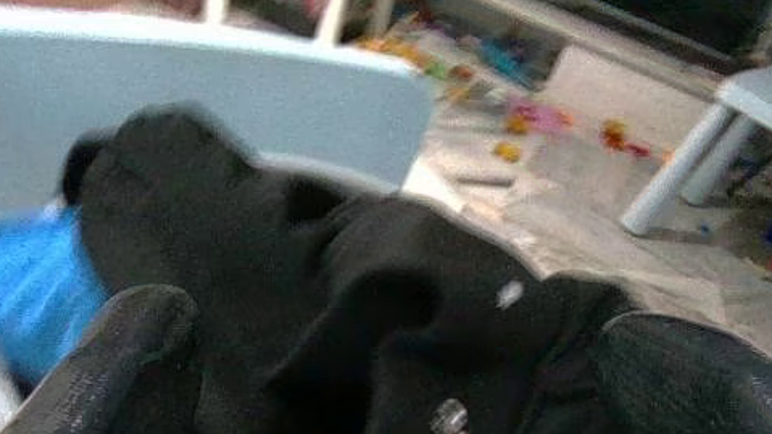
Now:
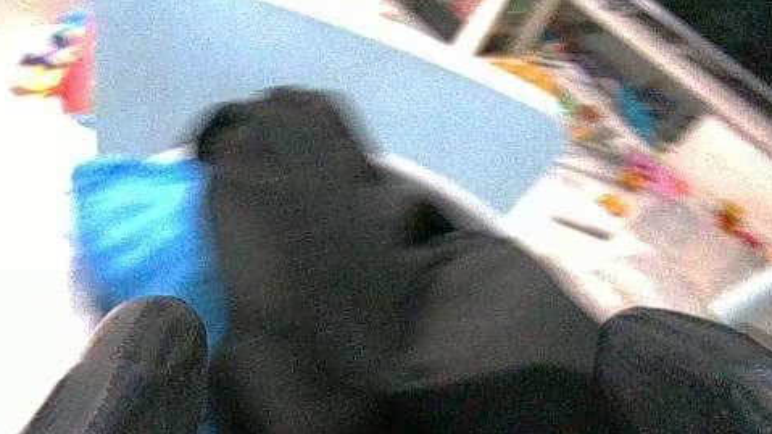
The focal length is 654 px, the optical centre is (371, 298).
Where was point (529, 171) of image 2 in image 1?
[408, 136]
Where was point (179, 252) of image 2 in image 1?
[78, 297]
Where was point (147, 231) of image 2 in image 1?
[40, 285]
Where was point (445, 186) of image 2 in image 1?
[325, 166]
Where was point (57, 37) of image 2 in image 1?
out of view
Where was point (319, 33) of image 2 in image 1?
[165, 54]
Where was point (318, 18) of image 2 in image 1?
[159, 40]
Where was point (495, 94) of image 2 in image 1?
[353, 70]
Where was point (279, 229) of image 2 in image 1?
[167, 244]
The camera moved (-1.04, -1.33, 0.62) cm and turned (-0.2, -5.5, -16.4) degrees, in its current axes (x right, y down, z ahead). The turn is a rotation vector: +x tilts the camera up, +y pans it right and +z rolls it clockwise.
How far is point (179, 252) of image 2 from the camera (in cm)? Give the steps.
Match in image 1: (78, 297)
Lens distortion: small
Corrected for the turn = (78, 297) rotated by (0.2, 5.5, 16.4) degrees = (162, 224)
Parallax in y = 224 - 252 = -28 px
Pixels from centre = 224 - 298 = -74 px
Depth = (focal length · move down - pixels from centre · move ahead) / parallax = (654 · (-1.33) - (-74) · 0.62) / (-28) = (-869.82 - (-45.88)) / (-28) = -823.94 / (-28) = 29.4 cm
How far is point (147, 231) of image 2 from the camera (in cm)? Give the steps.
Match in image 1: (40, 285)
Lens distortion: small
Corrected for the turn = (40, 285) rotated by (0.2, 5.5, 16.4) degrees = (131, 203)
Parallax in y = 203 - 231 = -28 px
Pixels from centre = 203 - 298 = -95 px
Depth = (focal length · move down - pixels from centre · move ahead) / parallax = (654 · (-1.33) - (-95) · 0.62) / (-28) = (-869.82 - (-58.9)) / (-28) = -810.92 / (-28) = 29.0 cm
